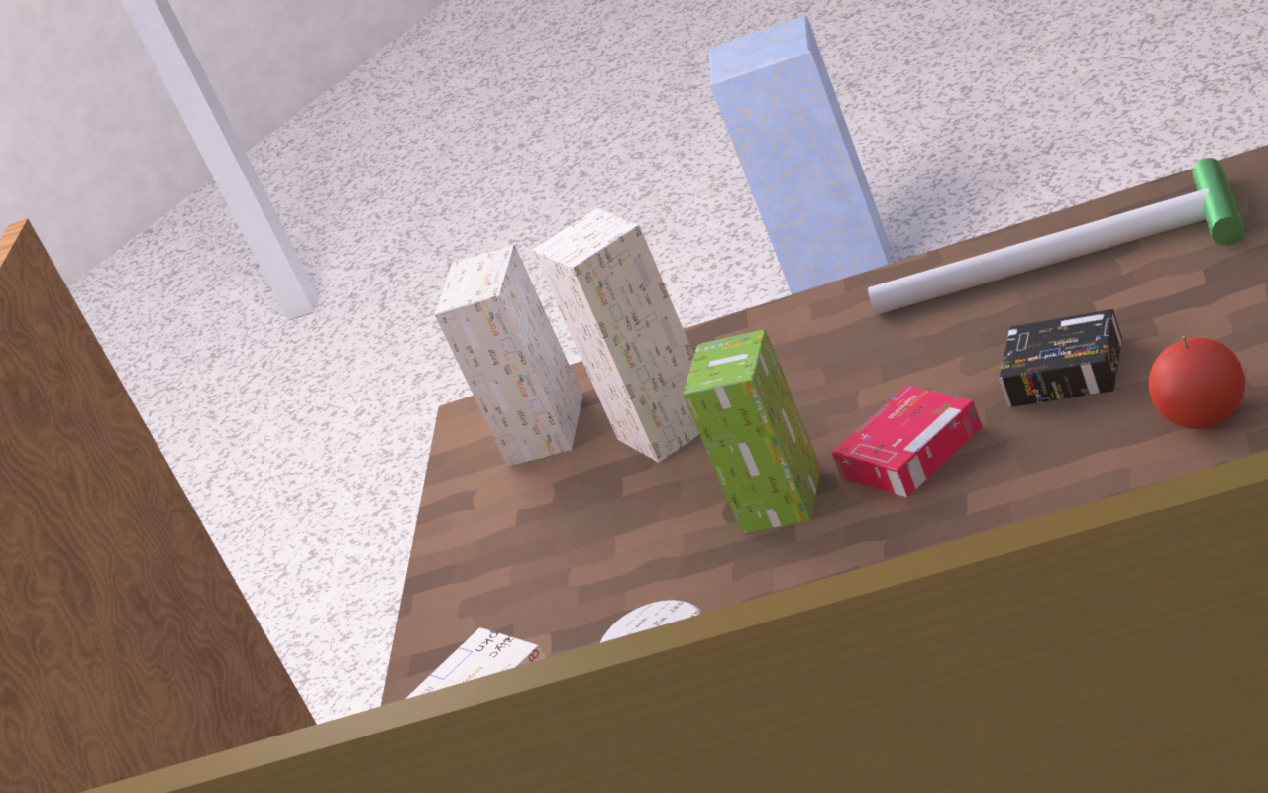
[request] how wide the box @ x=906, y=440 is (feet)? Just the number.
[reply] 0.3
